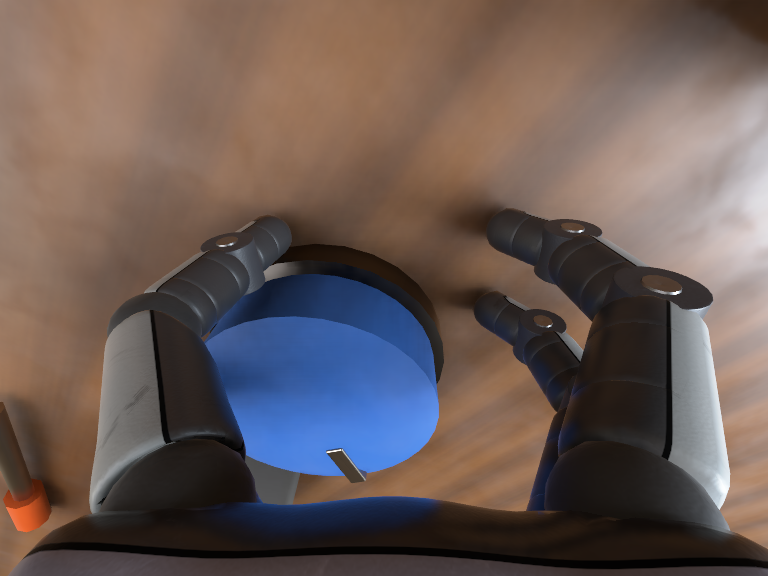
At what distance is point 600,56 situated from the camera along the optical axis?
97mm

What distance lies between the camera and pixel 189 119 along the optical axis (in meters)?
0.112

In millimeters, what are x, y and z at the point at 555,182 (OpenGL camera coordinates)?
(62, 38, -118)

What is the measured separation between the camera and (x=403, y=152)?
11.5cm

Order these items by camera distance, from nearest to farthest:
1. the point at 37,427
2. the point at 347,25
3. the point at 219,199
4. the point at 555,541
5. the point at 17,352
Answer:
the point at 555,541
the point at 347,25
the point at 219,199
the point at 17,352
the point at 37,427

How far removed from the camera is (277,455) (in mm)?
144

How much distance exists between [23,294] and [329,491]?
0.748 feet

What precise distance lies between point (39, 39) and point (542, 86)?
0.157m

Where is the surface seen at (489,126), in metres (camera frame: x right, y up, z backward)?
(0.035, 0.054, -0.109)

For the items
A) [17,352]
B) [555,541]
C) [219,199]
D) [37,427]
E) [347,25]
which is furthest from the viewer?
[37,427]

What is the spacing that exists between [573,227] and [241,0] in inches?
4.65

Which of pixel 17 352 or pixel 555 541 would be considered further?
pixel 17 352

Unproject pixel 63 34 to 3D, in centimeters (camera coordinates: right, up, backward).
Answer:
(-9.8, 7.8, -10.0)

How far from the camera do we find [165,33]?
0.099m

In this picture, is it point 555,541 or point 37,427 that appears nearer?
point 555,541

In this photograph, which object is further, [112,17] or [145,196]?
[145,196]

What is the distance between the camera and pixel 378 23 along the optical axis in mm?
95

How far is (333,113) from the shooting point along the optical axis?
0.109 meters

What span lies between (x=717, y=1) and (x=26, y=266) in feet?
0.889

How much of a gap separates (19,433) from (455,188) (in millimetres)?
334

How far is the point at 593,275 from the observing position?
8.2 centimetres

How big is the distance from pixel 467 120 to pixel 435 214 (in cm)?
3.4

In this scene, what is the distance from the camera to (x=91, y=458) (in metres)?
0.245
